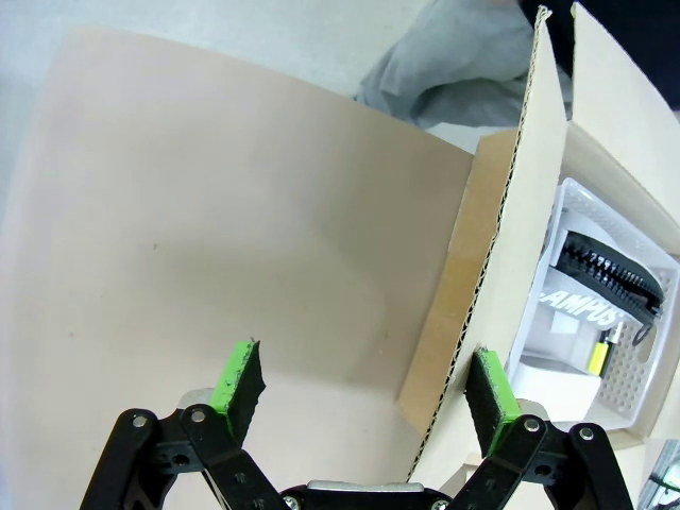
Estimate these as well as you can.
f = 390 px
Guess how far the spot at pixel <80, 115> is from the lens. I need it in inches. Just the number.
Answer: 8.6
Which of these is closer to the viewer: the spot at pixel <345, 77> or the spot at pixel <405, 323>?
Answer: spot at pixel <405, 323>
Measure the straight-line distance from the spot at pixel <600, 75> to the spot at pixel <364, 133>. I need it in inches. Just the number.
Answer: 7.9
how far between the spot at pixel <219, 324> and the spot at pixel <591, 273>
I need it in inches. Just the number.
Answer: 12.8
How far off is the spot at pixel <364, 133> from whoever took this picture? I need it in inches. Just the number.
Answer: 11.3
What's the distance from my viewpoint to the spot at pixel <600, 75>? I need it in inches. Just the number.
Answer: 9.1
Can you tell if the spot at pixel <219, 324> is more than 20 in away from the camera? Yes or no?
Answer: no
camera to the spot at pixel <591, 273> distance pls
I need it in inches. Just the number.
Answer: 12.1
